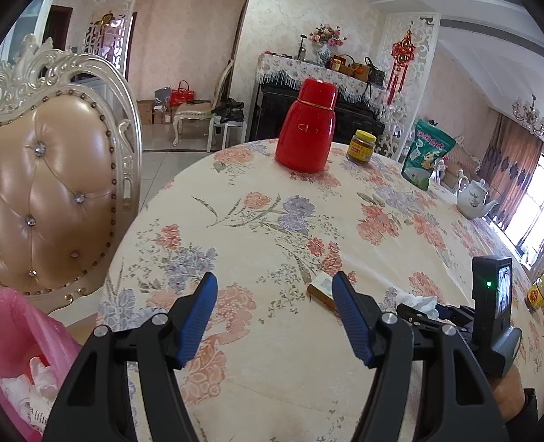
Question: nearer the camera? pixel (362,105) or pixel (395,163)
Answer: Pixel (395,163) sits closer.

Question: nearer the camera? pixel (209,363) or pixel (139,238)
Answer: Pixel (209,363) sits closer.

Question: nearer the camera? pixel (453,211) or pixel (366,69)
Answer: Pixel (453,211) sits closer.

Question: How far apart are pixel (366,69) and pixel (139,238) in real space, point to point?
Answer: Looks like 281.1 cm.

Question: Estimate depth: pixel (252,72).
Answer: 206.8 cm.

